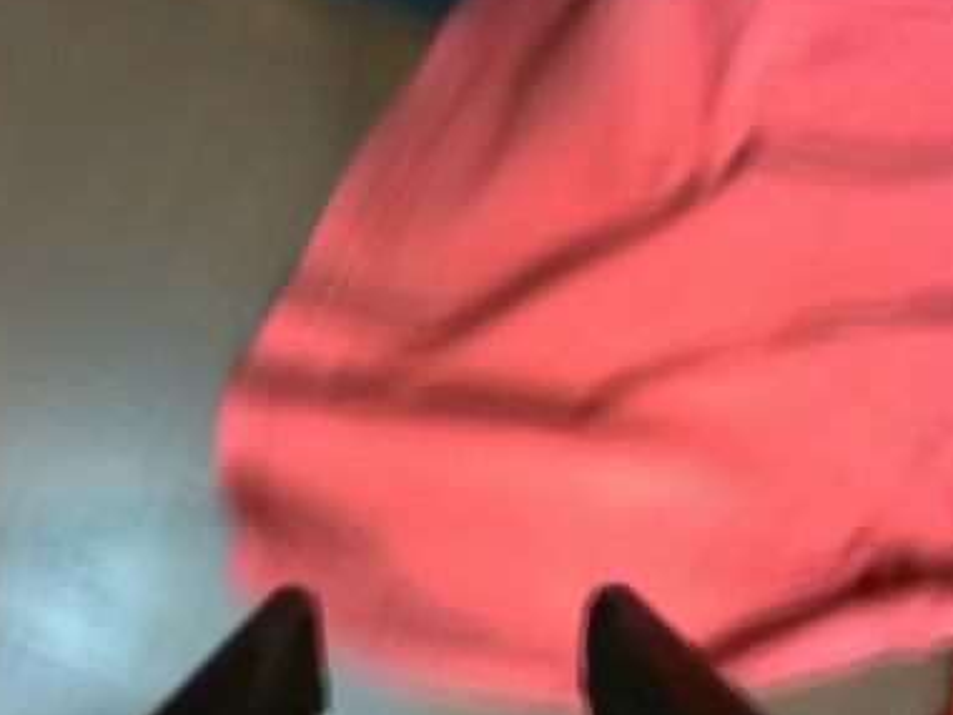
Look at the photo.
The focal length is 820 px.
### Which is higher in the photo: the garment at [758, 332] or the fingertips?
the garment at [758, 332]

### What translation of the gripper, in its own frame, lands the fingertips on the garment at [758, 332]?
13.3 centimetres right; 8.3 centimetres down; 25.2 centimetres forward

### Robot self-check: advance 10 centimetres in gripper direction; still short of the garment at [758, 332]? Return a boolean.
true

